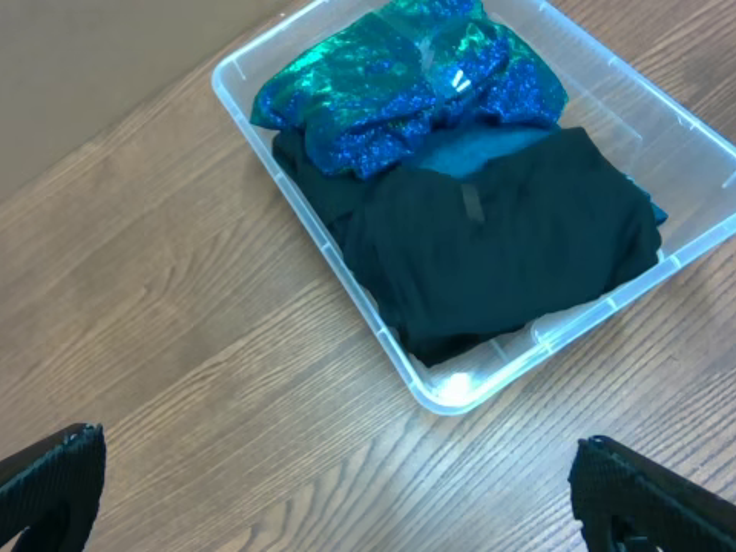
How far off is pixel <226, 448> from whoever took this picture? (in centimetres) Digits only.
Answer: 46.9
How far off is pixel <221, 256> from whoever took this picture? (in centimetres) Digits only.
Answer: 54.7
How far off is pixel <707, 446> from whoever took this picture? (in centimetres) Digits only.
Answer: 40.8
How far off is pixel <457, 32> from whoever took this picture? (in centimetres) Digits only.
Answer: 41.2
